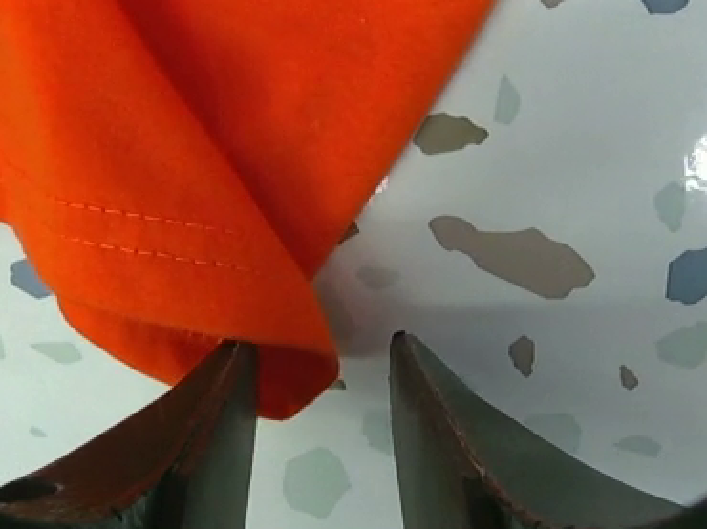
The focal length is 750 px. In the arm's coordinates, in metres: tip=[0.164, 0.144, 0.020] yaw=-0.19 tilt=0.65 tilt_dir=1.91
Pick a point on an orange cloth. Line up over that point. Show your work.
Orange cloth: at (157, 27)
Going straight down, the gripper lands at: (321, 354)
Offset right in the image ≈ -0.034 m
Offset up in the image ≈ 0.062 m
Image right, in the arm's axes = (cos(yaw), sin(yaw)) = (cos(-0.19), sin(-0.19)) = (0.982, -0.189)
Image up, in the arm's axes = (-sin(yaw), cos(yaw)) = (0.189, 0.982)
Move = offset right × image right + offset up × image up = -0.034 × (0.982, -0.189) + 0.062 × (0.189, 0.982) = (-0.022, 0.067) m
Goal = tip + move = (0.164, 0.144) + (-0.022, 0.067) = (0.142, 0.211) m
Length of the move = √((-0.022)² + 0.067²) = 0.071 m
Lined up before the move (within 0.02 m)? 0.071 ≥ 0.02, so no
